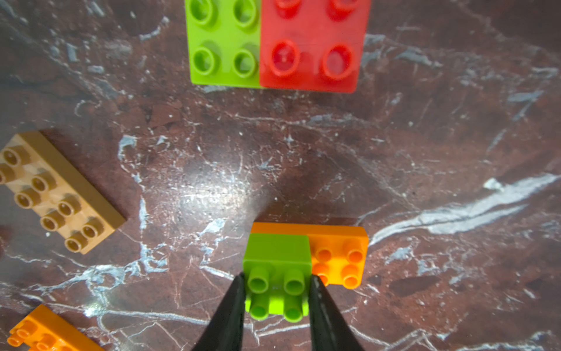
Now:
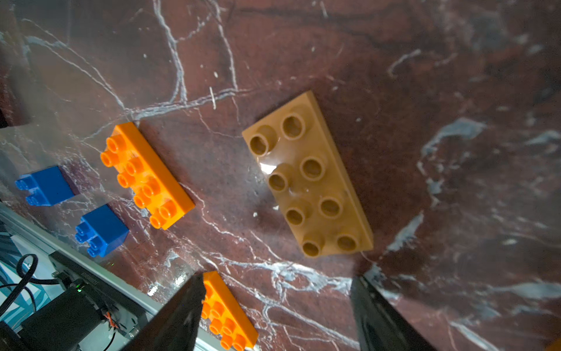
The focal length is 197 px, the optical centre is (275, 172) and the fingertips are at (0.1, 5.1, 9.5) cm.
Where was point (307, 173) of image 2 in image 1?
[38, 189]
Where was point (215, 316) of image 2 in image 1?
[44, 349]
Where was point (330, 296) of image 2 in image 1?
[132, 283]
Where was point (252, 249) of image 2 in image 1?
[61, 267]
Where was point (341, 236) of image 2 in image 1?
[82, 227]
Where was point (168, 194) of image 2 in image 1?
out of view
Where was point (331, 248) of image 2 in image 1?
[91, 240]
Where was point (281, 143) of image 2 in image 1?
[14, 170]
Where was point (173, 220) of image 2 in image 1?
out of view
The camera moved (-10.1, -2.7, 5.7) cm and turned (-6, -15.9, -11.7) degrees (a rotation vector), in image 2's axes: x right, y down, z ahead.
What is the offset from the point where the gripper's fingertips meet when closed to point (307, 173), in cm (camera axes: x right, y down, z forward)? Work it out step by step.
Same point in image 1: (38, 189)
Lens distortion: small
With the camera's turn undone = (38, 189) rotated by (6, 15.9, 11.7) degrees = (142, 134)
Shift in x = 142 - 307 = -165 px
Pixels from centre = 142 - 275 = -133 px
Depth = (focal length * move right - pixels from centre * move ahead) / shift = (197 * (-10.1) - (-133) * 5.7) / (-165) = (-1989.7 - (-758.1)) / (-165) = -1231.6 / (-165) = 7.5 cm
Right of the camera = (x - centre x) * depth / focal length = (307 - 275) * 7.5 / 197 = 1.2 cm
Down from the camera = (y - centre y) * depth / focal length = (173 - 172) * 7.5 / 197 = 0.0 cm
From the fingertips = (right, down, depth) - fingertips = (1.2, 0.0, 7.5) - (0.1, 5.1, 9.5) = (1.1, -5.1, -2.0) cm
Is that point where the fingertips would close? no
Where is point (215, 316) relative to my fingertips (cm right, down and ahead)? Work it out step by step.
Same point in image 1: (44, 349)
Lens distortion: small
With the camera's turn undone = (44, 349) rotated by (6, 15.9, 11.7) degrees = (134, 250)
Shift in x = 134 - 215 = -81 px
Pixels from centre = 134 - 275 = -141 px
Depth = (focal length * move right - pixels from centre * move ahead) / shift = (197 * (-10.1) - (-141) * 5.7) / (-81) = (-1989.7 - (-803.7)) / (-81) = -1186 / (-81) = 14.6 cm
Right of the camera ~ -4.5 cm
Down from the camera ~ 9.9 cm
From the fingertips = (right, down, depth) - fingertips = (-4.5, 9.9, 14.6) - (0.1, 5.1, 9.5) = (-4.6, 4.8, 5.1) cm
Is that point where the fingertips would close? no
